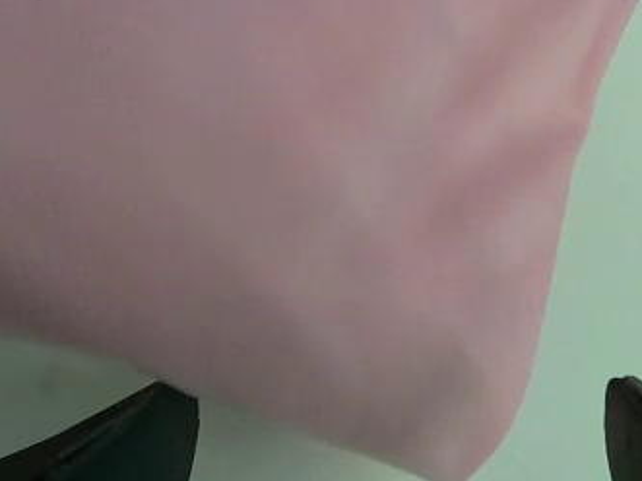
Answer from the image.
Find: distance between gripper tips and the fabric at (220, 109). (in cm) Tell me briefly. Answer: It measures 9.0 cm.
